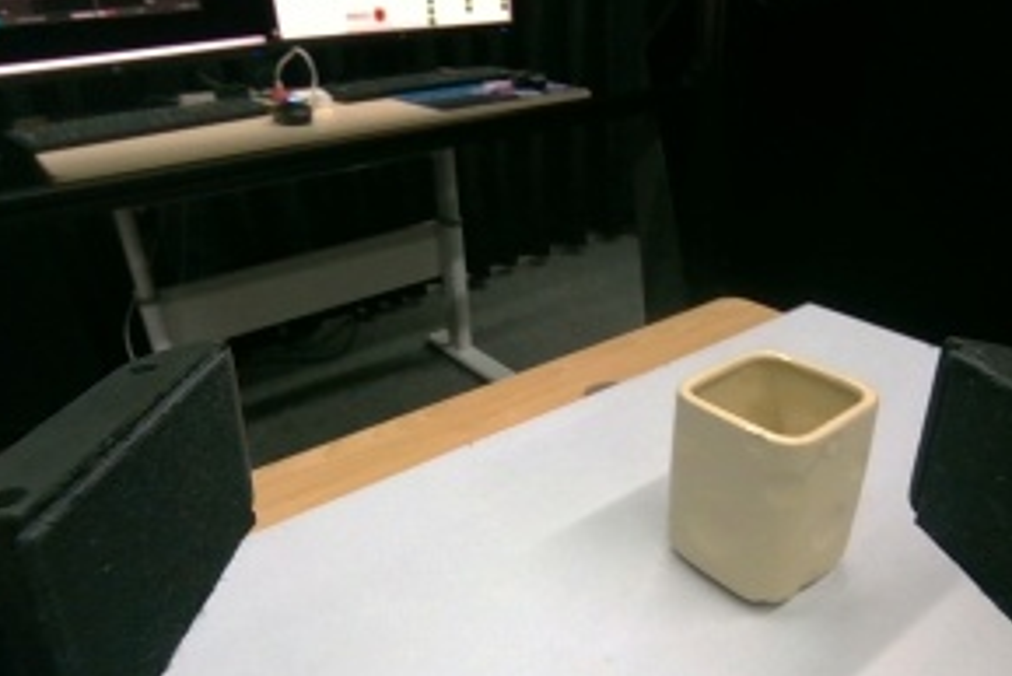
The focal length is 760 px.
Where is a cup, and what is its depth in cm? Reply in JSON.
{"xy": [765, 471], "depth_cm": 36.0}
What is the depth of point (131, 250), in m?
1.53
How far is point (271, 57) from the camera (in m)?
1.61
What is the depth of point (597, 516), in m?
0.48
